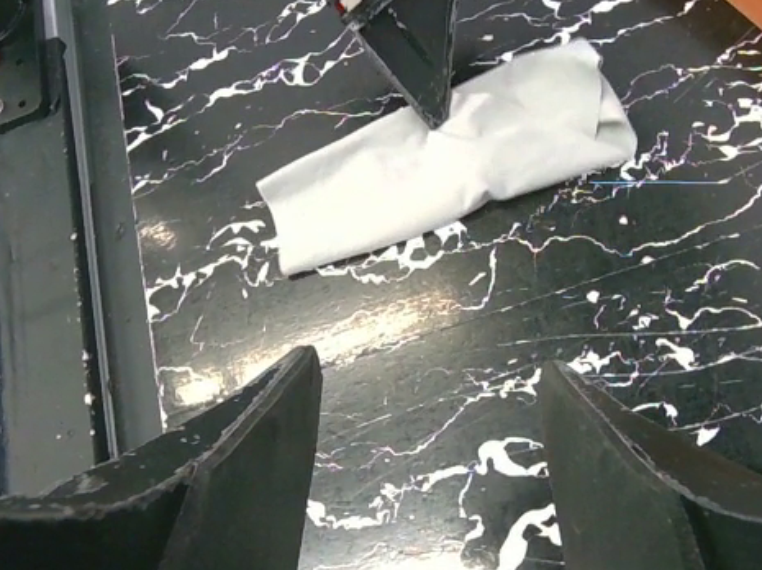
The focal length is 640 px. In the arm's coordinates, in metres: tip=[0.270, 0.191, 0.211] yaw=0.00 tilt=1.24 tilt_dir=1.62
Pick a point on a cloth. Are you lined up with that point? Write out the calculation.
Cloth: pixel (538, 122)
Where the gripper would land if lowered straight down: (480, 463)
Error right in the image ≈ 0.041 m
Error up in the image ≈ 0.196 m
Image right, in the arm's axes = (cos(yaw), sin(yaw)) = (cos(0.00), sin(0.00)) = (1.000, 0.000)
Image up, in the arm's axes = (-sin(yaw), cos(yaw)) = (0.000, 1.000)
Move = error right × image right + error up × image up = 0.041 × (1.000, 0.000) + 0.196 × (0.000, 1.000) = (0.041, 0.196) m
New position = tip + move = (0.270, 0.191) + (0.041, 0.196) = (0.311, 0.387) m
Distance to move = √(0.041² + 0.196²) = 0.200 m
Lined up (within 0.02 m)? 0.200 ≥ 0.02, so no
